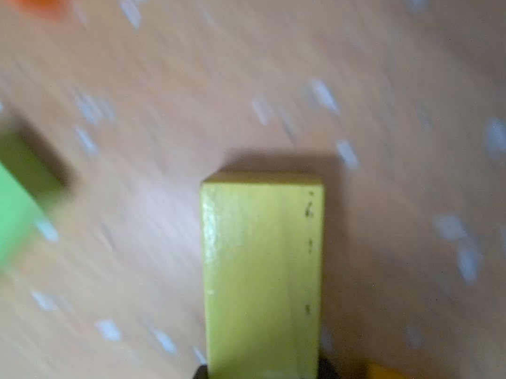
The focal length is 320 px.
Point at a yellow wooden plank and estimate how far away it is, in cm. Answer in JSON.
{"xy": [262, 211], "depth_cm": 7.2}
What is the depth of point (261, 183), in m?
0.071
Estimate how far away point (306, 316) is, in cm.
7.6
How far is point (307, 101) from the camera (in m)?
0.078
